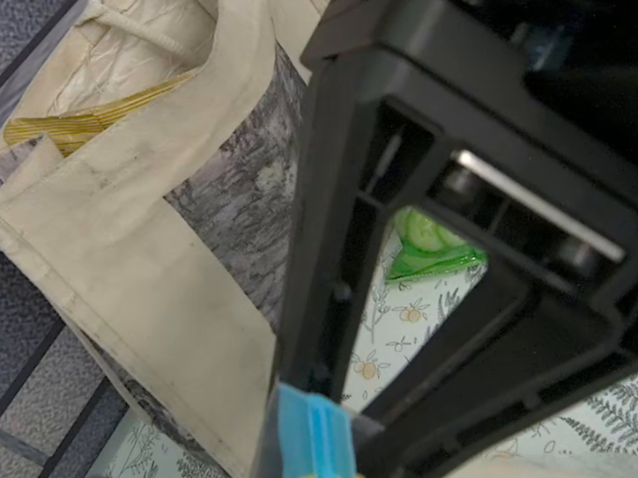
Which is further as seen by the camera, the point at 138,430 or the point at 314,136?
the point at 138,430

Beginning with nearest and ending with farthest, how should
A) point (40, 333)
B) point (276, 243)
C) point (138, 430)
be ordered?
point (276, 243) → point (40, 333) → point (138, 430)

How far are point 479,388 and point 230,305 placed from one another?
325mm

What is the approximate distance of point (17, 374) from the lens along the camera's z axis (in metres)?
0.54

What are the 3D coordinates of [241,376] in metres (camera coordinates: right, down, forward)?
(-0.061, 0.095, 0.457)

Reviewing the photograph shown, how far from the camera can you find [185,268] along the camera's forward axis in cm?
40.2

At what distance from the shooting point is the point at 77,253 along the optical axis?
1.157ft

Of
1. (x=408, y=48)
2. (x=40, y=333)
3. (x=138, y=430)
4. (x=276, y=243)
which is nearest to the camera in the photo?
(x=408, y=48)

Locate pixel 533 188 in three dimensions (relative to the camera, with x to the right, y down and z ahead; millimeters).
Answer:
(32, -8, 97)

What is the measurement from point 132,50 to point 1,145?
0.460 feet

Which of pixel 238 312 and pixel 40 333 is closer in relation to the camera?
pixel 238 312

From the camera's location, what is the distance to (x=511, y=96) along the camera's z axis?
0.09 metres

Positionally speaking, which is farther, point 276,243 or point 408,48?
point 276,243

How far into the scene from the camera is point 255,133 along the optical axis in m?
0.37

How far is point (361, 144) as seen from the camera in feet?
0.31

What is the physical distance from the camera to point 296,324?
0.11m

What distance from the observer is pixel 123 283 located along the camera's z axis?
1.240ft

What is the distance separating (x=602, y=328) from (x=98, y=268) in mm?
314

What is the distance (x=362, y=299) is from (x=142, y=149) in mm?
258

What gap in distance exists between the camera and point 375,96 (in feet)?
0.30

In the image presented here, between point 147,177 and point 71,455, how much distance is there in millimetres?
381

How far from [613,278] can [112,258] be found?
31.6cm

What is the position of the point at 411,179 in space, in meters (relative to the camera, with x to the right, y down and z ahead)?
(0.014, -0.009, 0.098)
